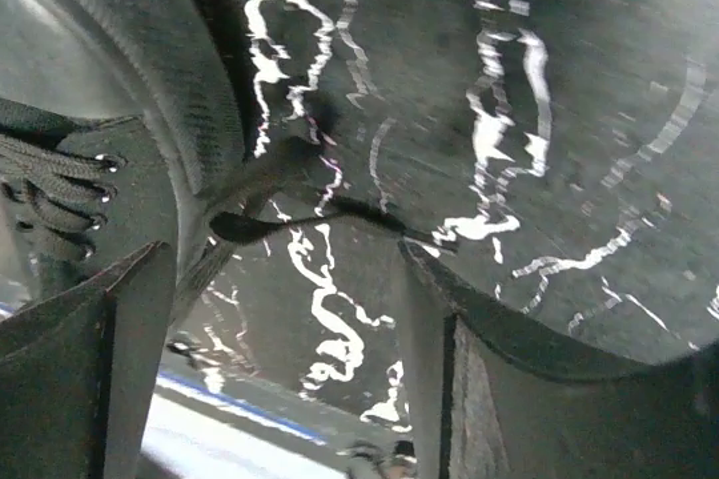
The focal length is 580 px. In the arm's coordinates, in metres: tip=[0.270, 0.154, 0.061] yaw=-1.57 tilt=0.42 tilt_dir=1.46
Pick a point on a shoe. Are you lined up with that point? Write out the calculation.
Shoe: pixel (75, 63)
Where the gripper would land: (343, 141)
Offset right in the picture ≈ -0.052 m
Offset up in the picture ≈ 0.043 m
Picture right, in the arm's axes = (cos(yaw), sin(yaw)) = (cos(-1.57), sin(-1.57)) = (0.001, -1.000)
Picture up, in the arm's axes = (-sin(yaw), cos(yaw)) = (1.000, 0.001)
Move = offset right × picture right + offset up × picture up = -0.052 × (0.001, -1.000) + 0.043 × (1.000, 0.001) = (0.043, 0.052) m
New position = tip + move = (0.270, 0.154) + (0.043, 0.052) = (0.313, 0.206) m
Length of the move = √(0.043² + 0.052²) = 0.067 m
Lined up (within 0.02 m)? 0.067 ≥ 0.02, so no
